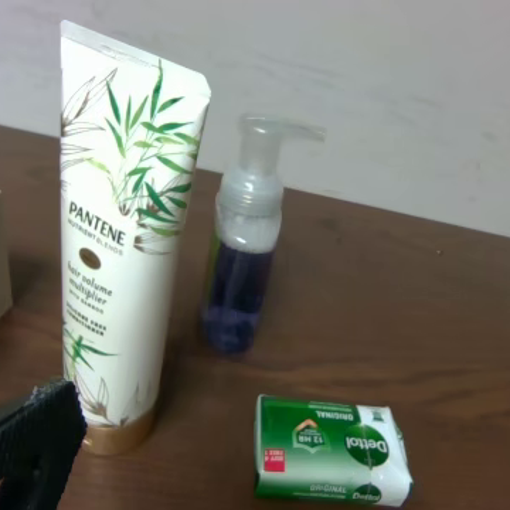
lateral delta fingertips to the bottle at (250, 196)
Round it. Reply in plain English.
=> Maybe 0.03 meters to the left.
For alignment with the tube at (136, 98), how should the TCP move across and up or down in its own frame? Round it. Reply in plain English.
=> Shift it 0.06 meters to the left and 0.05 meters up.
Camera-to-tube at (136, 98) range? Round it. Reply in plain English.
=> The tube at (136, 98) sits about 0.17 meters away.
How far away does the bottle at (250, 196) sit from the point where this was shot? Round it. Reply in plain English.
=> It's roughly 0.29 meters from the lens.
